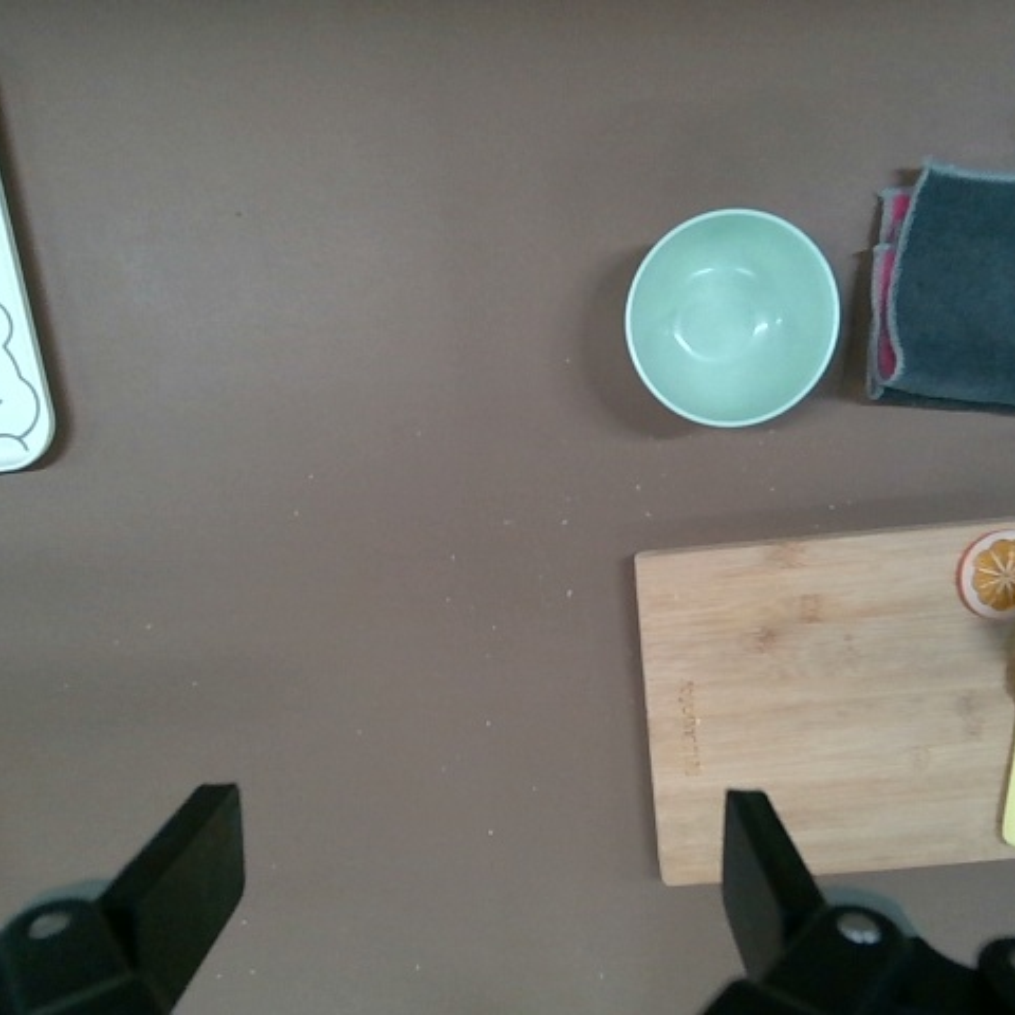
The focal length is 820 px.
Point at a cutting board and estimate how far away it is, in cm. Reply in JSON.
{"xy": [823, 675], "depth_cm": 53.4}
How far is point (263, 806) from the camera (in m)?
0.580
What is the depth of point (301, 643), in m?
0.556
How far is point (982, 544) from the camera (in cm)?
51.0
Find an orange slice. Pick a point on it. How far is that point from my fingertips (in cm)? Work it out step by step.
Where the fingertips would meet: at (490, 808), depth ~ 16.4 cm
Orange slice: at (1007, 565), depth ~ 51.1 cm
Ahead = object depth - fingertip depth = 51.1 - 16.4 = 34.7 cm
Right of the fingertips ~ 30.2 cm
Down from the fingertips ~ -2.5 cm
Straight-line distance = sqrt(ahead**2 + right**2 + down**2) = sqrt(34.7**2 + 30.2**2 + (-2.5)**2) = 46.1 cm
